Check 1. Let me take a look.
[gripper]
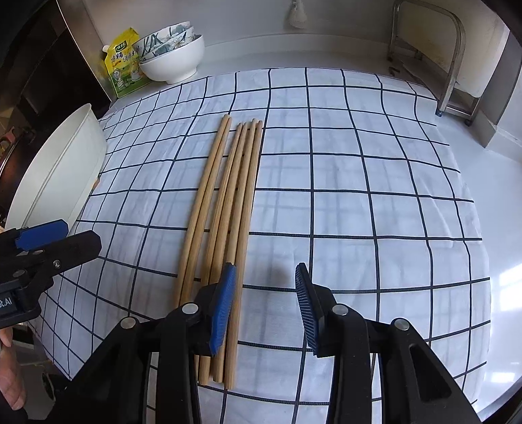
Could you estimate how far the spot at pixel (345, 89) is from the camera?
About 21 cm from the camera.

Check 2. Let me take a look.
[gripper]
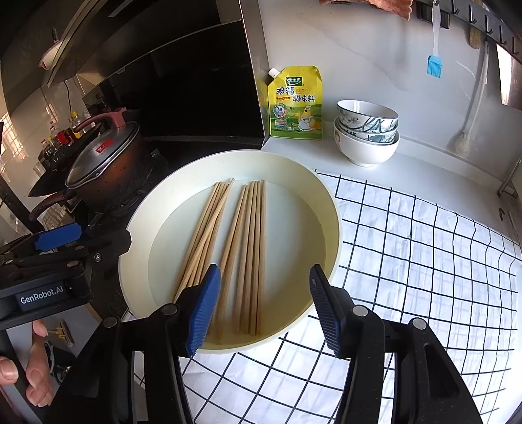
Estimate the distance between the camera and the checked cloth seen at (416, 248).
Its depth is about 25 cm.

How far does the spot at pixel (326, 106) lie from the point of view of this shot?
That's 41 cm.

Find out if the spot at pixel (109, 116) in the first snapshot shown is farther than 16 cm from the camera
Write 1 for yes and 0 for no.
1

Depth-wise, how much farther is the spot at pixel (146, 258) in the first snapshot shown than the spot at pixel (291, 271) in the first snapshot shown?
By about 2 cm.

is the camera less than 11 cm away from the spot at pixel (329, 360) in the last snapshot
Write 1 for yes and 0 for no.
0

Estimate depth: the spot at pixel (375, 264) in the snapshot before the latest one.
I'd say 13 cm.

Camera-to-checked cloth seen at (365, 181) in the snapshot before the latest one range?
Depth: 16 cm.

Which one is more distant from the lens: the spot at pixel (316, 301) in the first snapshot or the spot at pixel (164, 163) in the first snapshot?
Probably the spot at pixel (164, 163) in the first snapshot.

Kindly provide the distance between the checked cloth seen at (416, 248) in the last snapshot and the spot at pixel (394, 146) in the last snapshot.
approx 18 cm

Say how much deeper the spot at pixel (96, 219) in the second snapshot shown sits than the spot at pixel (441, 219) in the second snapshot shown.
8 cm behind.

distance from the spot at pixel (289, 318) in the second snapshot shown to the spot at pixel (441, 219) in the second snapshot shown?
30 cm

